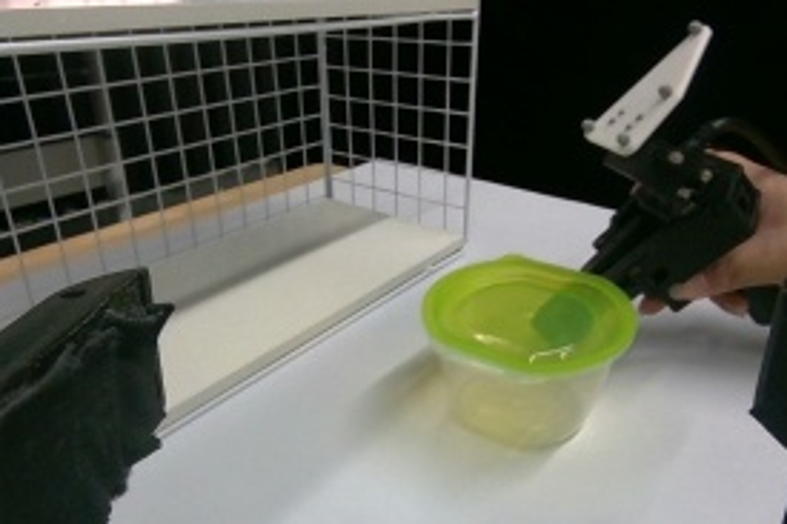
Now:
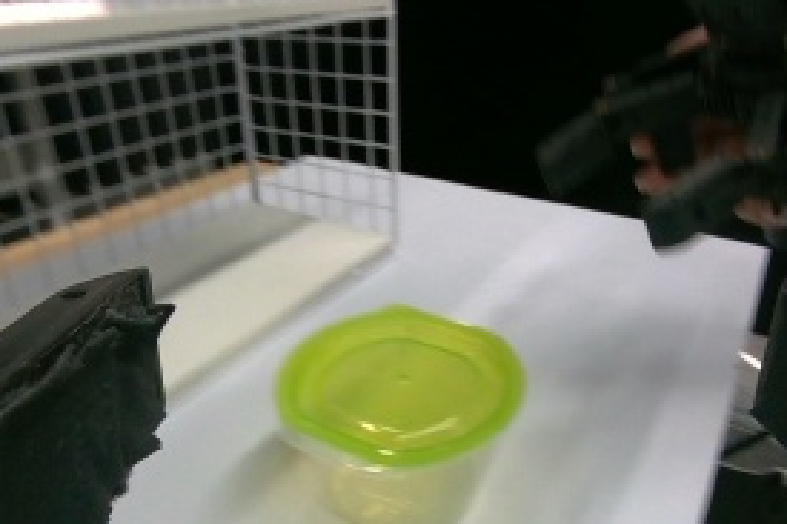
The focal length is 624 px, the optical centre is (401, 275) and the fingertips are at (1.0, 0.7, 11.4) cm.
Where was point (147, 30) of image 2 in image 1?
[231, 19]
